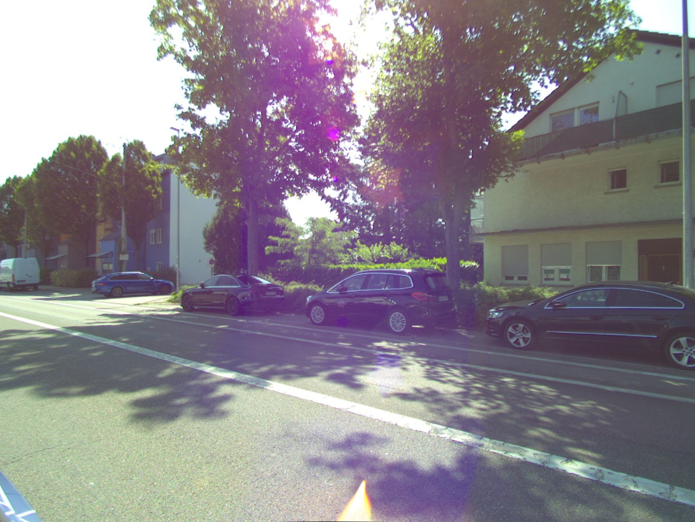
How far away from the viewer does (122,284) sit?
25735mm

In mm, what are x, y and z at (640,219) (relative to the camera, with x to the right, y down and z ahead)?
(10773, -1464, 16293)

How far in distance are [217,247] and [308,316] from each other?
15368 mm

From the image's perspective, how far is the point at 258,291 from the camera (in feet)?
48.9

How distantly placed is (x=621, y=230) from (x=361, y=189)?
72.5 ft

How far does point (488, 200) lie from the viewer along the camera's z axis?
20.7m

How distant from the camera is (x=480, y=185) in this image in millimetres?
12341

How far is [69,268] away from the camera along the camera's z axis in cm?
4227

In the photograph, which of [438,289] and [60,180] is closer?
[438,289]

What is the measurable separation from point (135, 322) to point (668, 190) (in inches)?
726

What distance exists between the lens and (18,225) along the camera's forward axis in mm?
50961

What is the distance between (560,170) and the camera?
60.4 feet

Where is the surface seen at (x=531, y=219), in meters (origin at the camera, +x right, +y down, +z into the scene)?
(8.06, -1.79, 19.29)

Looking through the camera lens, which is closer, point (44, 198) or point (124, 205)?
point (124, 205)

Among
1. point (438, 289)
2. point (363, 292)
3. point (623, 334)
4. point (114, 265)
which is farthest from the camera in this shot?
point (114, 265)

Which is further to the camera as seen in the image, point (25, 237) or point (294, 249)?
point (25, 237)

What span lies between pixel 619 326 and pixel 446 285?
13.6ft

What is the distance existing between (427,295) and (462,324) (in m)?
2.15

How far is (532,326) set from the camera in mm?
8844

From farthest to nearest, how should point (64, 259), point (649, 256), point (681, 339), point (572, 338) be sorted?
point (64, 259) > point (649, 256) > point (572, 338) > point (681, 339)

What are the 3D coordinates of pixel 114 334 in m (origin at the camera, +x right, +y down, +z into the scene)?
(-5.30, 1.63, 9.72)

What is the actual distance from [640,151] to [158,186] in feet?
98.7

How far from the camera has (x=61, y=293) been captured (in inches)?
1275
